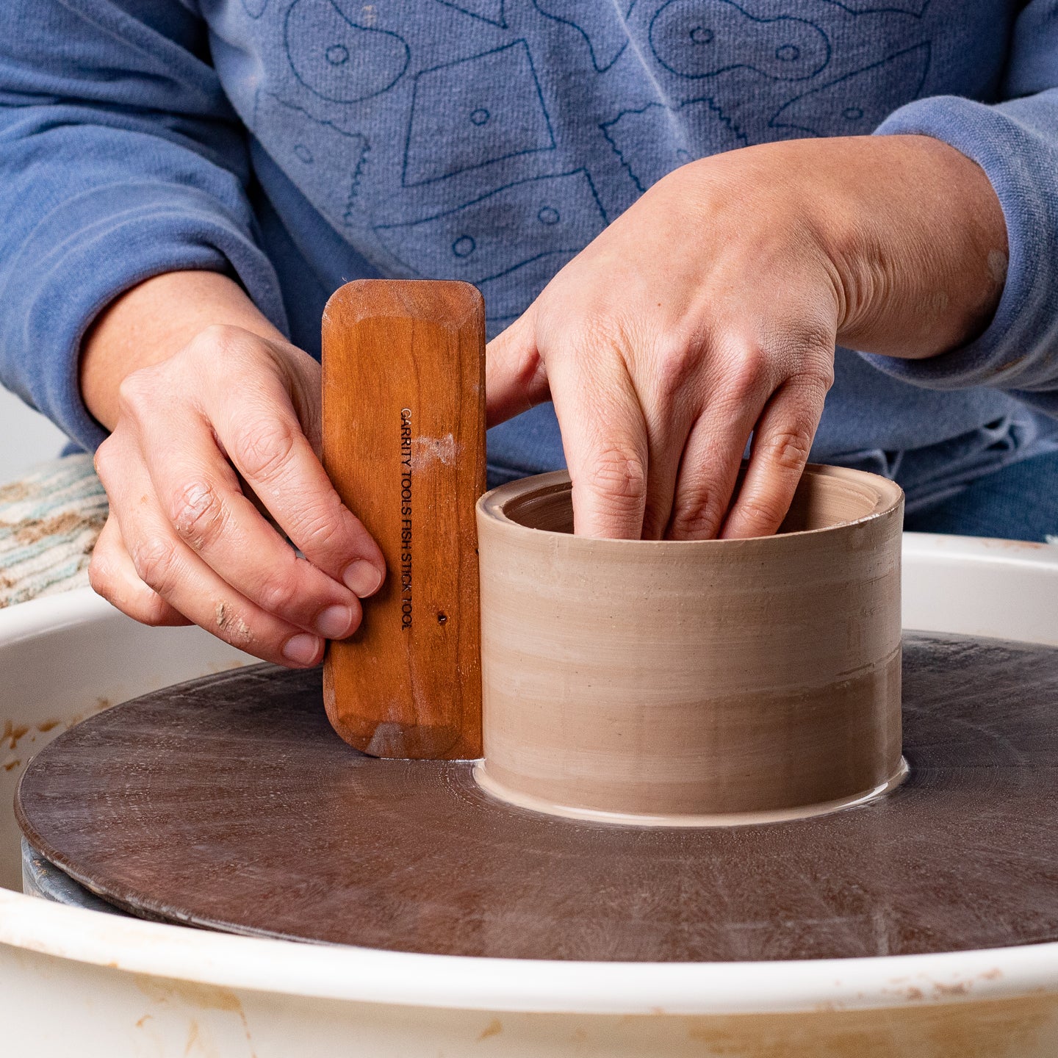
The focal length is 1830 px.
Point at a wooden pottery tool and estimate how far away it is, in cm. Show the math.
Position in the image: (408, 508)
Endpoints: (403, 283), (416, 757)
Size in the image = √((416 − 403)² + (757 − 283)²) = 474 px
Physical size ≈ 15.7 cm
Distance from the camera = focal length × physical size / size in the image = 1830 × 15.7 / 474 = 60.6 cm
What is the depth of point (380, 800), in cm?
56.4
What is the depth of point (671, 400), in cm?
56.0
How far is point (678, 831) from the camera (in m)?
0.54
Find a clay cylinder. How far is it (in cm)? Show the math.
Position in the image: (693, 660)
Endpoints: (483, 670), (899, 648)
Size in the image = √((899 − 483)² + (670 − 648)²) = 417 px
Physical size ≈ 12.3 cm
Distance from the camera = focal length × physical size / size in the image = 1830 × 12.3 / 417 = 54.0 cm
